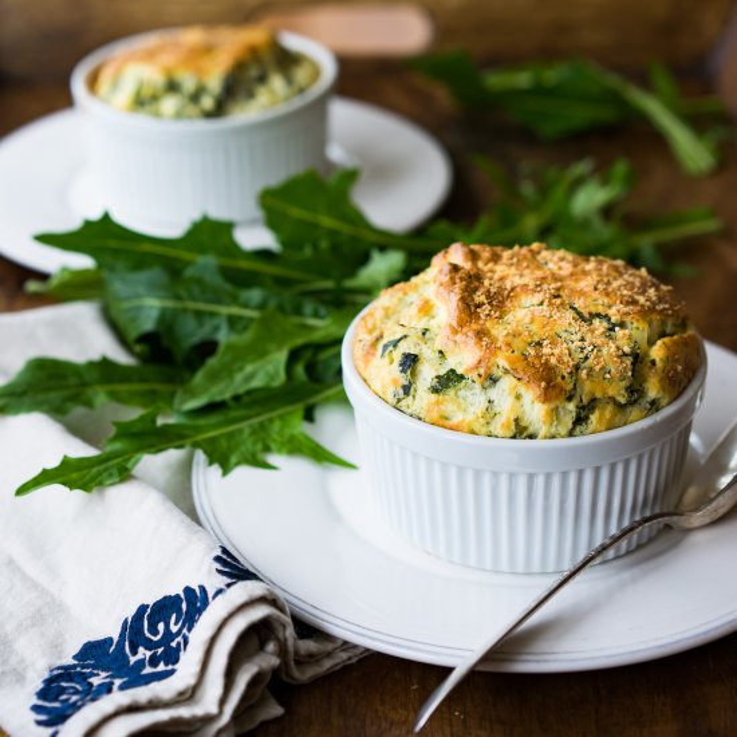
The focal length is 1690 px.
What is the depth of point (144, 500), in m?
0.47
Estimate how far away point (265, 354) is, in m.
0.51
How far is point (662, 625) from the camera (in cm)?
42.1
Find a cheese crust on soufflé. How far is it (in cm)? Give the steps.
Pixel: (527, 343)
Edges: (355, 341), (698, 346)
Span in the image = sqrt((698 - 355)^2 + (346 - 341)^2) = 343 px
Physical span: about 9.0 cm
Distance = focal length * physical span / span in the image = 1690 * 9.0 / 343 = 44.3 cm
